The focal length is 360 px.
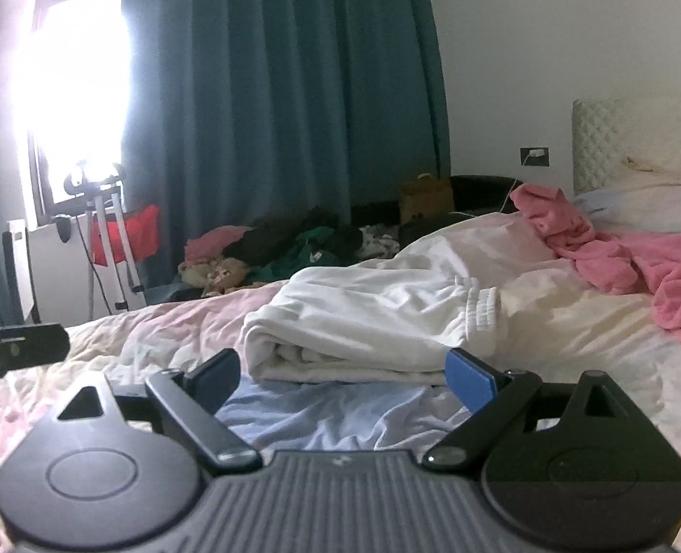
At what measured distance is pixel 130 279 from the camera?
3.977 ft

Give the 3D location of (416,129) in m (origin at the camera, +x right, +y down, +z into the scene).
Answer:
(0.374, -0.723, 1.638)

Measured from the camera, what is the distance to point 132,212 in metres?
1.285

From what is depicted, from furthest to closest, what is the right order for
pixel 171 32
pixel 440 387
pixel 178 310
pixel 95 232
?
1. pixel 171 32
2. pixel 95 232
3. pixel 178 310
4. pixel 440 387

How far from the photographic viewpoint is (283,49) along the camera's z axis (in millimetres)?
1423

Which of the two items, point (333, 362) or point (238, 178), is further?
point (238, 178)

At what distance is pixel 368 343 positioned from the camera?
0.414m

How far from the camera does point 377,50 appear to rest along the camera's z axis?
1504 mm

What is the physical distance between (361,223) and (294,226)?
35.3 centimetres

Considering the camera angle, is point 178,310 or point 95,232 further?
point 95,232

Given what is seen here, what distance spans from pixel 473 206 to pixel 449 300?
1223mm

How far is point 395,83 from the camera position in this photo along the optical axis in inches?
61.61

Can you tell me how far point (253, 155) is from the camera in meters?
1.517

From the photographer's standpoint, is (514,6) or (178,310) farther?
(514,6)

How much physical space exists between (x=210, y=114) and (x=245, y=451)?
166.7 cm

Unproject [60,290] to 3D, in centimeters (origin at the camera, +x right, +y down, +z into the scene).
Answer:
(-145.5, 7.5, 144.8)

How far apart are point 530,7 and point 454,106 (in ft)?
2.213

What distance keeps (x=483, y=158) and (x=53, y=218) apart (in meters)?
2.188

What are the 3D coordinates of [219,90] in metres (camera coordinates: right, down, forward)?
(-0.548, -0.839, 1.404)

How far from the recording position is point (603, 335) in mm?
427

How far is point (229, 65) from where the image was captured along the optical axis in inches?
54.68

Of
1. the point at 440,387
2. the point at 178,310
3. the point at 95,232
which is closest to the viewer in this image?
the point at 440,387

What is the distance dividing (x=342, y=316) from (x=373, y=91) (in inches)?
56.86
